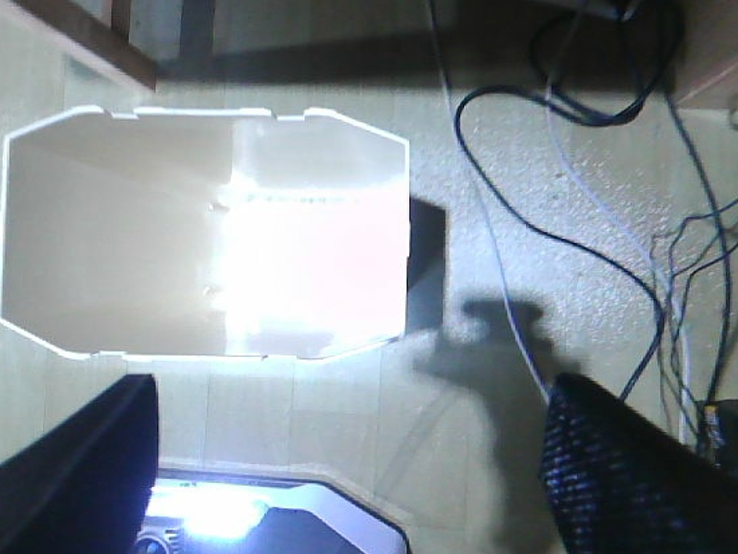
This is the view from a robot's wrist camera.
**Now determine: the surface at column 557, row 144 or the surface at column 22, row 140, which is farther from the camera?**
Comparing how far the surface at column 557, row 144 and the surface at column 22, row 140 are from the camera, the farther is the surface at column 557, row 144.

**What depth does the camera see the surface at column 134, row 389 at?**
The camera sees the surface at column 134, row 389 at a depth of 4.7 inches.

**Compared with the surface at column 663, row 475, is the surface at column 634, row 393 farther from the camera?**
yes

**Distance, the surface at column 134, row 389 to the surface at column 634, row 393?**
The distance from the surface at column 134, row 389 to the surface at column 634, row 393 is 34.5 inches.

